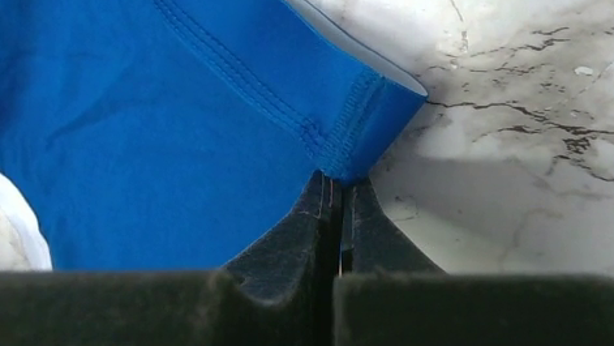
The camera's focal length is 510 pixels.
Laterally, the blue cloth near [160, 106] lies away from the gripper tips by 66 millimeters left.
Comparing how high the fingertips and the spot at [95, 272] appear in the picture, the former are higher.
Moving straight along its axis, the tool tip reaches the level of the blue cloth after 37 millimeters.
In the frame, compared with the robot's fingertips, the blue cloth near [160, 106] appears higher.
